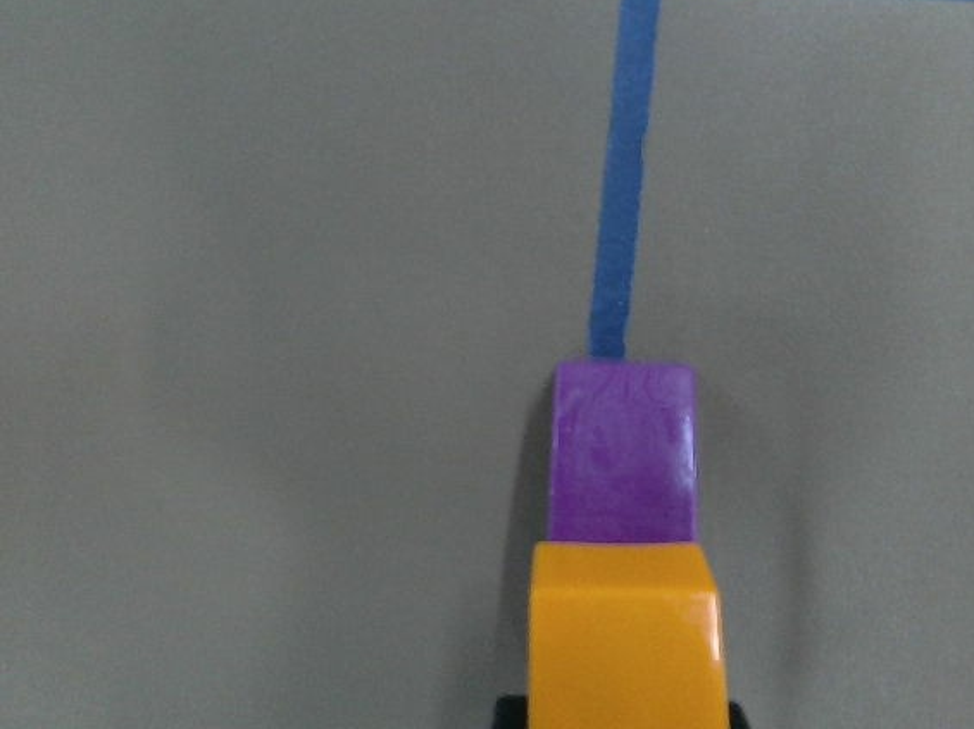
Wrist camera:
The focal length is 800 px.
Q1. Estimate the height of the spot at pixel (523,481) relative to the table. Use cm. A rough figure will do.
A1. 0

